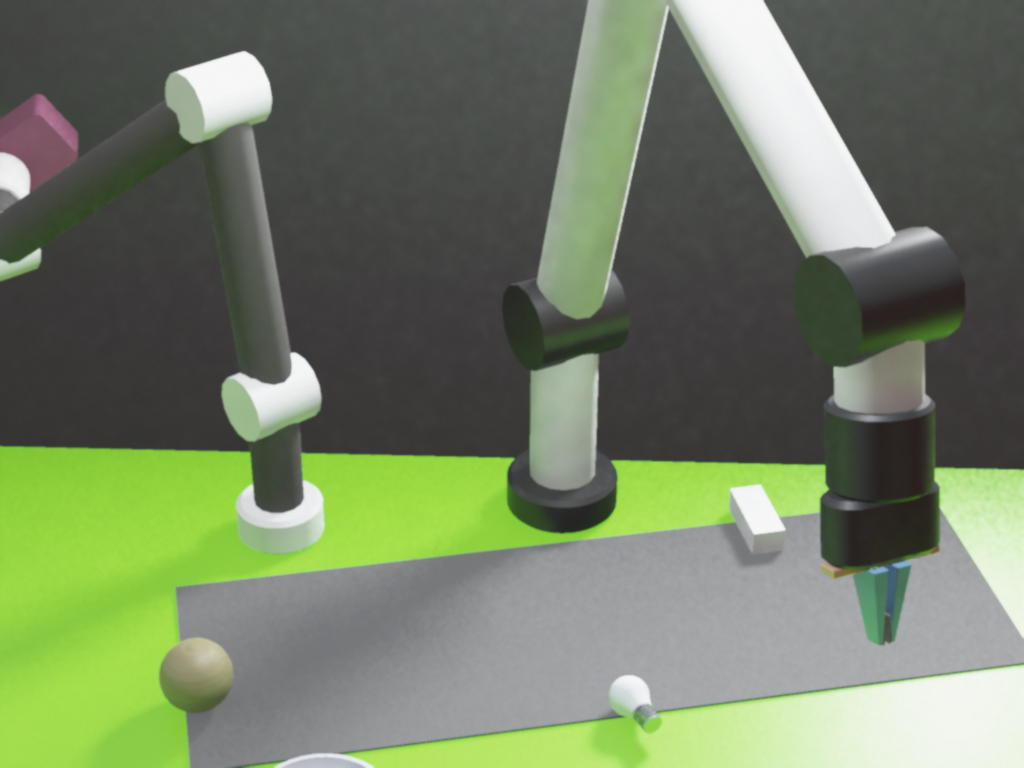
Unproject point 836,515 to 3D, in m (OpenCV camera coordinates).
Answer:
(0.211, 0.086, 1.283)

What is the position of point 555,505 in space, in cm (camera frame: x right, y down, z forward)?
(3.7, 10.4, 169.5)

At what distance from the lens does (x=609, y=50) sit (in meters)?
1.421

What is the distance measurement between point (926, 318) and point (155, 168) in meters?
0.652

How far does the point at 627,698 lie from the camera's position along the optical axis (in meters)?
1.495

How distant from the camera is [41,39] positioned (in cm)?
189.9

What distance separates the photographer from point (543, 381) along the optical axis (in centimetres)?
165.8

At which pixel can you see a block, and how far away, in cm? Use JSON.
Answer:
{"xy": [756, 519], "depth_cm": 169.2}

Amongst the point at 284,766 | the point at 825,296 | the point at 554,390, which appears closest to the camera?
the point at 825,296

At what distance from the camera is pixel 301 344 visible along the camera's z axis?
207.4 cm

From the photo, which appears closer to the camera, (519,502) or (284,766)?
(284,766)

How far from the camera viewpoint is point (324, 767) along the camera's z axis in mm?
1439

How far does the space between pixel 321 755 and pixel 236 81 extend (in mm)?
513

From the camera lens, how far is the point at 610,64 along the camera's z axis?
142.9 cm

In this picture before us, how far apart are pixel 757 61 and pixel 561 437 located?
0.484 m

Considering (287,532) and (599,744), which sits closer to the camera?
(599,744)

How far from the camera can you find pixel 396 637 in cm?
159.3

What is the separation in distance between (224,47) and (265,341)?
0.423m
